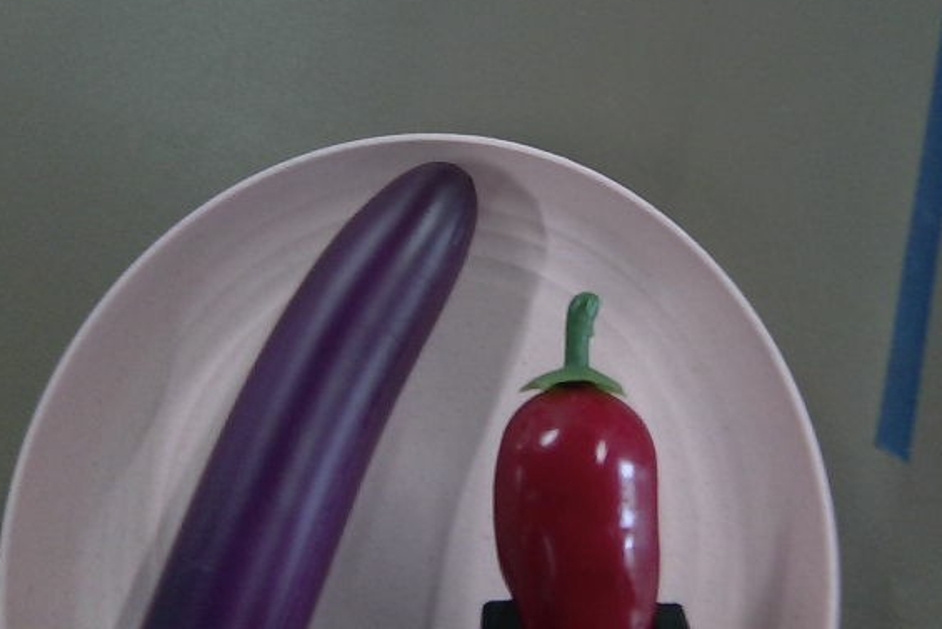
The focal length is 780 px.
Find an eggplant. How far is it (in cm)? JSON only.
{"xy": [249, 561], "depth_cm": 19.1}
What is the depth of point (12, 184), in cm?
29.5
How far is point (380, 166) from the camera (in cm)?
25.3
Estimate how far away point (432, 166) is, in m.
0.245
